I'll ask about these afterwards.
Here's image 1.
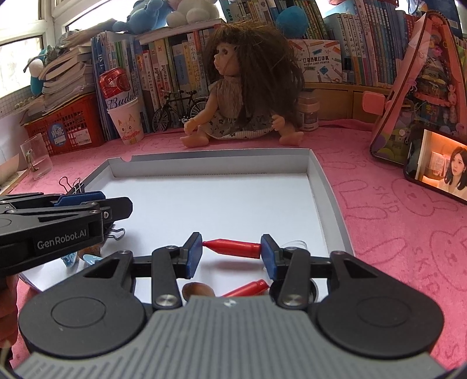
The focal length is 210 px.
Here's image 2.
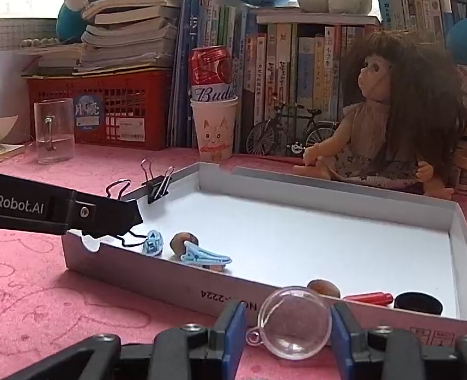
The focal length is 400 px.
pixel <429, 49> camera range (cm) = 45.5
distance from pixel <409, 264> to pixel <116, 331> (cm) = 23.6
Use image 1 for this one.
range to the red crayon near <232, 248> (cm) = 15.3
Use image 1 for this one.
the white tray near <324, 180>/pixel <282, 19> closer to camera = white tray near <324, 180>
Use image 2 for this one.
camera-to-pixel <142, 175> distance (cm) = 56.6
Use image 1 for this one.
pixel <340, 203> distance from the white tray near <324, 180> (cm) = 4.0
